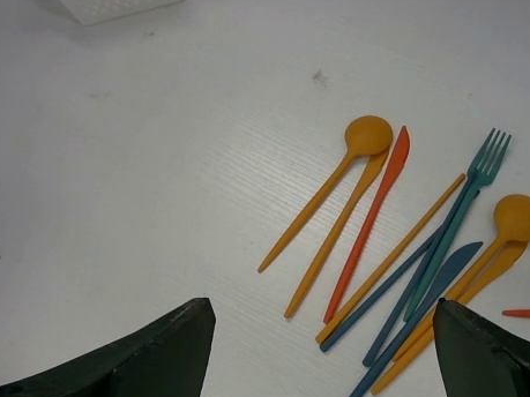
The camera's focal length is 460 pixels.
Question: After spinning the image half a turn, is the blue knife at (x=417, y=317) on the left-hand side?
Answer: yes

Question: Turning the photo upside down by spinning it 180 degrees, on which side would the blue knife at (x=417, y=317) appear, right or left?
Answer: left

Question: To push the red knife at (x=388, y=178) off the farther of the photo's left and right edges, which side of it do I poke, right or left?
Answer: right

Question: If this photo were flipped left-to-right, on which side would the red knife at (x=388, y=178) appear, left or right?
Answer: left

